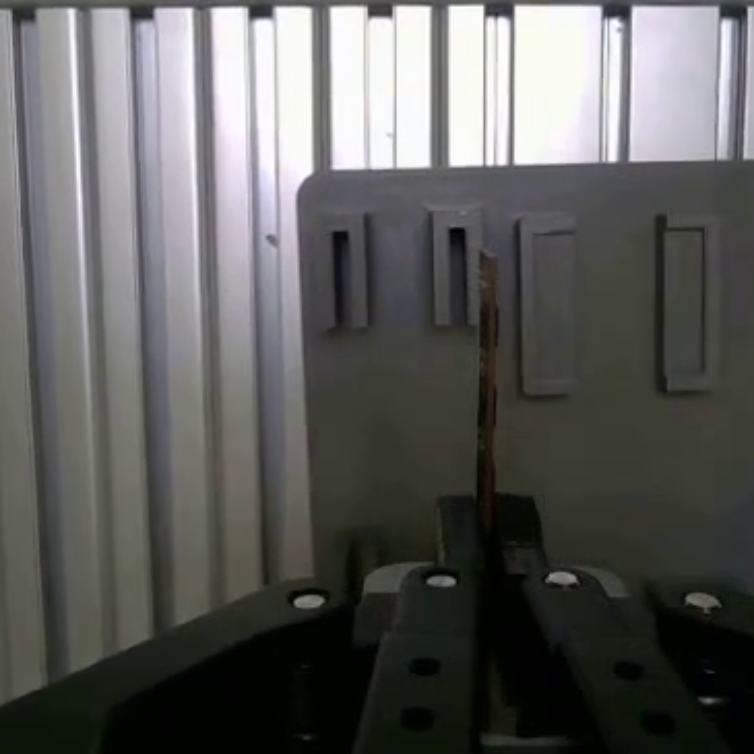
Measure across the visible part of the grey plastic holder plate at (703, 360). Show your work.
Real span: about 14.1 cm
Edge pixels: (629, 166), (629, 577)
Span in the image = 577 - 166 = 411 px
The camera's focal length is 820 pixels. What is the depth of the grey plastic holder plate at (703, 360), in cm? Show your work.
Depth = focal length * real span / span in the image = 820 * 14.1 / 411 = 28.1 cm
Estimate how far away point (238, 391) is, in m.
0.284
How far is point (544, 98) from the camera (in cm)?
27.4
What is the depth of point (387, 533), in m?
0.281
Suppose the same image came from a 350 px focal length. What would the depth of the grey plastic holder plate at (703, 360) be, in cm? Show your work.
Depth = focal length * real span / span in the image = 350 * 14.1 / 411 = 12.0 cm
